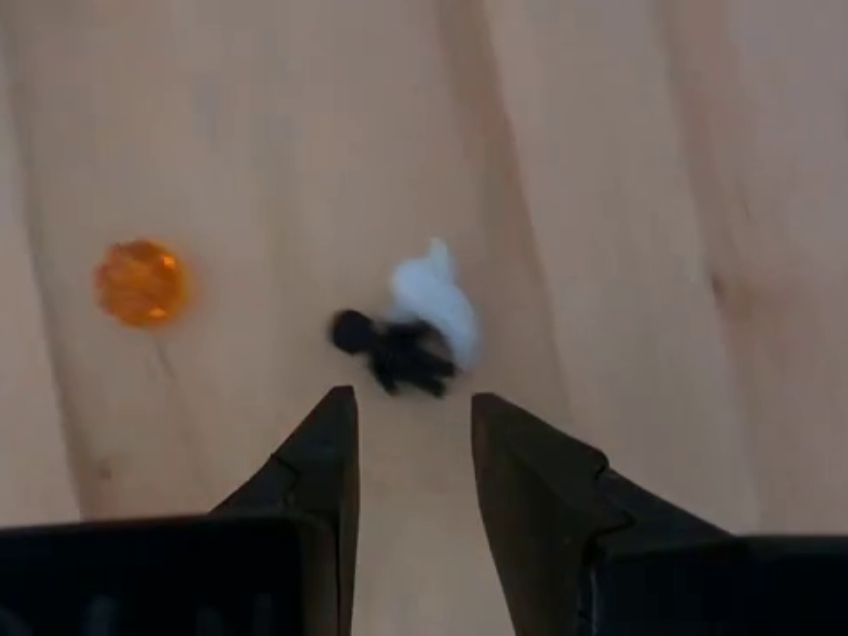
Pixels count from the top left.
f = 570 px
Estimate the distance from the camera to the black trinket at pixel 391,347. (in m) A rough figure will do.
0.15
Estimate depth: the orange trinket at pixel 142,281. (in m) A rough figure will do.
0.15
From this vantage point, how far off is the white trinket at pixel 437,304, in m? A rough figure will do.
0.16
